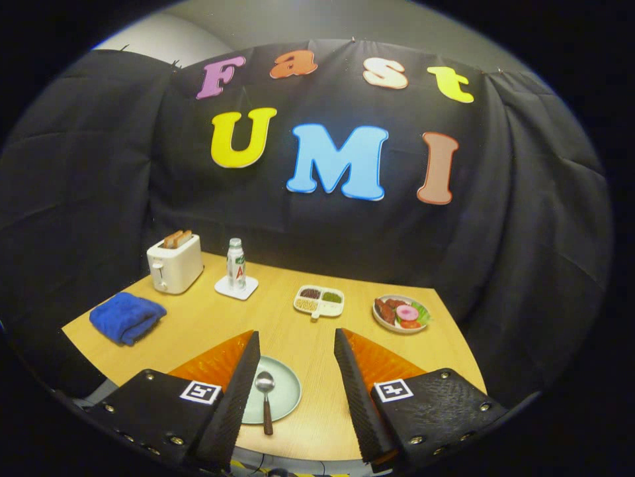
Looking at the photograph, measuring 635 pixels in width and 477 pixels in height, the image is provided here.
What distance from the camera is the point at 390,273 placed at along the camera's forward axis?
0.848 m

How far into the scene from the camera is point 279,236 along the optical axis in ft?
2.916

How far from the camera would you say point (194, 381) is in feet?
0.196

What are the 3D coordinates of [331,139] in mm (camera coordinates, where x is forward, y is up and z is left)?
(737, 425, -60)

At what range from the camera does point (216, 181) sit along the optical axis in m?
0.870

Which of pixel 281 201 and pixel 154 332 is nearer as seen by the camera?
pixel 154 332

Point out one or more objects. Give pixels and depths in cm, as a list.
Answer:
- pale wooden table (209, 318): 52.8 cm
- plate (288, 391): 33.0 cm
- toaster (174, 263): 57.4 cm

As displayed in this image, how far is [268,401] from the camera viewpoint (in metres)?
0.296

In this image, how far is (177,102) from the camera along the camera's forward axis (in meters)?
0.778

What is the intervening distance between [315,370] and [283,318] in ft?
0.734

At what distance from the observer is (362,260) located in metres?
0.853

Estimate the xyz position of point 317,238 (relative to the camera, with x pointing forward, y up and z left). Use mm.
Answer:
(861, -1, -2)

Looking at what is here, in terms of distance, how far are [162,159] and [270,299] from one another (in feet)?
3.363

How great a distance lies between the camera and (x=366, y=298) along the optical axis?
2.505 feet

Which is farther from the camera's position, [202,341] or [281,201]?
[281,201]

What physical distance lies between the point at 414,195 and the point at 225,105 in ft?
3.062

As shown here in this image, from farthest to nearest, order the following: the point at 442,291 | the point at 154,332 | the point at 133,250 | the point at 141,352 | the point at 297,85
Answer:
the point at 133,250 → the point at 442,291 → the point at 297,85 → the point at 154,332 → the point at 141,352

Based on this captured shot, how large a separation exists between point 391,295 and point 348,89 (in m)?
0.927
